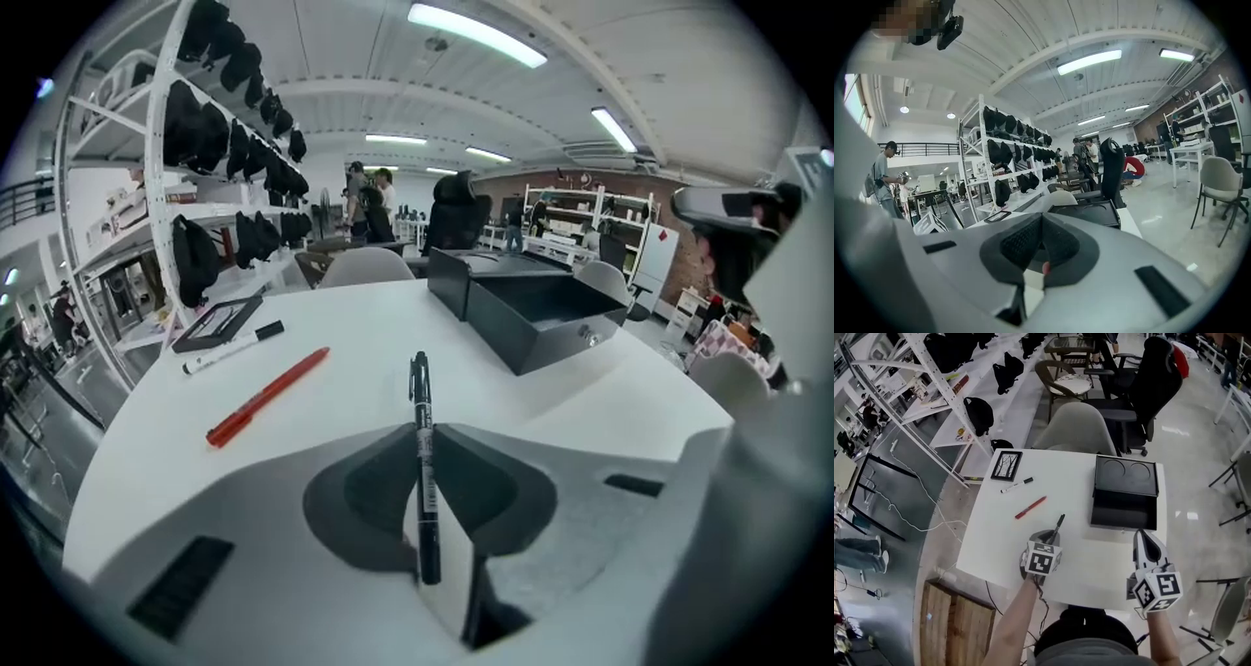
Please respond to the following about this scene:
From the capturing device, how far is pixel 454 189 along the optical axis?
852 millimetres

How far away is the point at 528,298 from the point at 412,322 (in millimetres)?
198

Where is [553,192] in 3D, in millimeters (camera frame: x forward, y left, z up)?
(3255, -2870, 2949)

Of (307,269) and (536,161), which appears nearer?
(307,269)

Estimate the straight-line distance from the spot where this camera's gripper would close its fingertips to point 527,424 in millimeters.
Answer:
85

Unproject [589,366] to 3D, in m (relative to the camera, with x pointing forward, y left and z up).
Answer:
(0.190, -0.202, -0.044)

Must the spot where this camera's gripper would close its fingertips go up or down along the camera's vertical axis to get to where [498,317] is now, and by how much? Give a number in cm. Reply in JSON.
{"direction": "up", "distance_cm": 6.5}

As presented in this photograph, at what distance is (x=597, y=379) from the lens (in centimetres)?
17.2

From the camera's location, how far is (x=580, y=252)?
1.678m

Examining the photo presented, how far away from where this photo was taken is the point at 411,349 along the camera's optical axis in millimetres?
217

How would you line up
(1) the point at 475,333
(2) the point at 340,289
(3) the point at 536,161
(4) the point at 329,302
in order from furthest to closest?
(3) the point at 536,161 → (2) the point at 340,289 → (4) the point at 329,302 → (1) the point at 475,333

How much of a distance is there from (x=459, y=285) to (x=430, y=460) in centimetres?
22.0

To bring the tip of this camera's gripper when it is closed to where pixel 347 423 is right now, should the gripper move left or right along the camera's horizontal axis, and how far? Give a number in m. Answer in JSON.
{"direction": "left", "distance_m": 0.064}

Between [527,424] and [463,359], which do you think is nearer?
[527,424]

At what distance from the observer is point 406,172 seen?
4.220m

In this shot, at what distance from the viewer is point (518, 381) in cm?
17.6

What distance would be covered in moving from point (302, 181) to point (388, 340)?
1.992 m

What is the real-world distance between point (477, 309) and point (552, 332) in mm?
97

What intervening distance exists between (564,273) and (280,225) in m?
1.602

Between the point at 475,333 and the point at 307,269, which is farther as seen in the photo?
the point at 307,269

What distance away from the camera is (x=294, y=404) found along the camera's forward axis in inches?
5.74

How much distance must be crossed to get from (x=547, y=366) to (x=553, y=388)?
0.109 feet

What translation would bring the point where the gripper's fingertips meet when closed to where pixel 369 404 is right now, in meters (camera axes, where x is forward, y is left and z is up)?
(0.043, 0.050, -0.009)

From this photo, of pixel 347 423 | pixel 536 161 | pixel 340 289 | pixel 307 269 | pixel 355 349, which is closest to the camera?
pixel 347 423

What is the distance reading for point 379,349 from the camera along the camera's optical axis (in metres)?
0.215

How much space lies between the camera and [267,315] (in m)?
0.275

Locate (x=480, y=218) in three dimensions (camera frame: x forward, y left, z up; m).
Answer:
(0.819, -0.277, 0.510)
